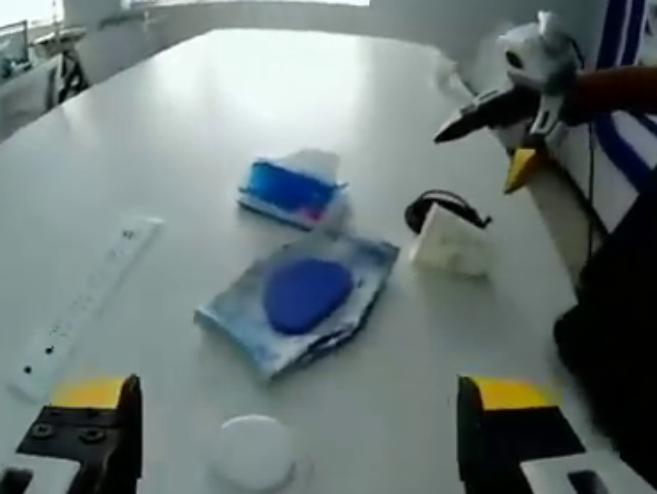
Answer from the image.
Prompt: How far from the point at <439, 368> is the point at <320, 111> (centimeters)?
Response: 62.5

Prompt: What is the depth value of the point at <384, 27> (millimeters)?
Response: 1896

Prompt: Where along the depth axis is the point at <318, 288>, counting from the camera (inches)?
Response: 15.5

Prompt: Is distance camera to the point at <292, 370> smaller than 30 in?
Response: yes

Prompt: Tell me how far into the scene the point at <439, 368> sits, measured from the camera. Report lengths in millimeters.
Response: 340

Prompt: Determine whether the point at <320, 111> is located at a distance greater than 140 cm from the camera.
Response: no

